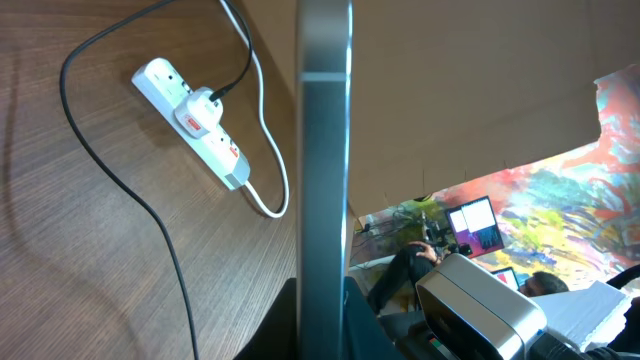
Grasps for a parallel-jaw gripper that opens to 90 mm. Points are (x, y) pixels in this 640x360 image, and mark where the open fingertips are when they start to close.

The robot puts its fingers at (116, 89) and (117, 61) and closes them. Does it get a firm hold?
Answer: No

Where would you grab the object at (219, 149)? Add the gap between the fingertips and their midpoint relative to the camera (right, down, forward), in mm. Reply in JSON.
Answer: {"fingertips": [[225, 74], [239, 123]], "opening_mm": 71, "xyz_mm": [-117, -110, 430]}

